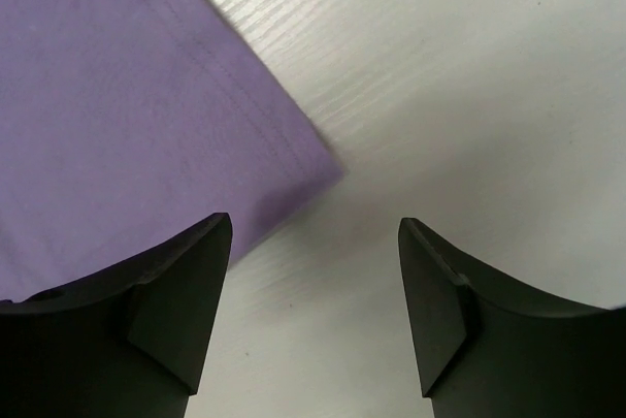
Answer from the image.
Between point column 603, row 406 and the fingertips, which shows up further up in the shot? The fingertips are further up in the shot.
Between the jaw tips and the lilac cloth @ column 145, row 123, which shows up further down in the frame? The jaw tips are further down in the frame.
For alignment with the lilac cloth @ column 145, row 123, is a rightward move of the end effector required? No
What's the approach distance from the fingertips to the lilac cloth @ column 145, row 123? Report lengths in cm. I'd say 5.0cm.
